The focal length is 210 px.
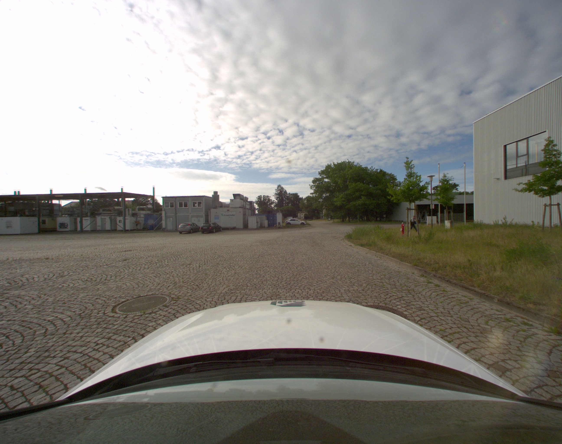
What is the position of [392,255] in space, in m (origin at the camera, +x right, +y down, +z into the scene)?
(4.16, 1.34, 8.14)

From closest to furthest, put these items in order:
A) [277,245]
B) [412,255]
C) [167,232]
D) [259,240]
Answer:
[412,255]
[277,245]
[259,240]
[167,232]

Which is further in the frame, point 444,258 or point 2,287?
point 444,258

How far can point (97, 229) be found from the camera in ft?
129

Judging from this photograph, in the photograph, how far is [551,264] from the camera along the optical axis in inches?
203

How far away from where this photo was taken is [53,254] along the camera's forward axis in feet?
34.2

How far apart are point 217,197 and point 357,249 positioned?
2997cm

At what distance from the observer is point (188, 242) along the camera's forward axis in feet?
46.2

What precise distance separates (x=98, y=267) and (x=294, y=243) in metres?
9.74

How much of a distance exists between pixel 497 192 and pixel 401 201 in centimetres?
2238

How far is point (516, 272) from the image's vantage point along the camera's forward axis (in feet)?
16.3

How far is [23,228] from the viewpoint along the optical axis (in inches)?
1391

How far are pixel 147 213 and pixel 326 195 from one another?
43334 millimetres

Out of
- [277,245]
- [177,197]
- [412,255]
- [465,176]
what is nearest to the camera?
[412,255]

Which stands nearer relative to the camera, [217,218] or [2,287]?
[2,287]

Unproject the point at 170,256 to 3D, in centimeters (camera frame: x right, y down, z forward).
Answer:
(-493, 151, 907)

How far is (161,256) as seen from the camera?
29.4 feet

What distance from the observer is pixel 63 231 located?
3952 centimetres

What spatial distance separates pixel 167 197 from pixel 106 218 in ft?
46.0

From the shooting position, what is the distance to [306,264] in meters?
7.20

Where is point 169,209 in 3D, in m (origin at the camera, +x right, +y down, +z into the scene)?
(-19.76, -1.90, 36.03)

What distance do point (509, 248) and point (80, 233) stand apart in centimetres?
5137

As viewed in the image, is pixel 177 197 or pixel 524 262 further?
pixel 177 197
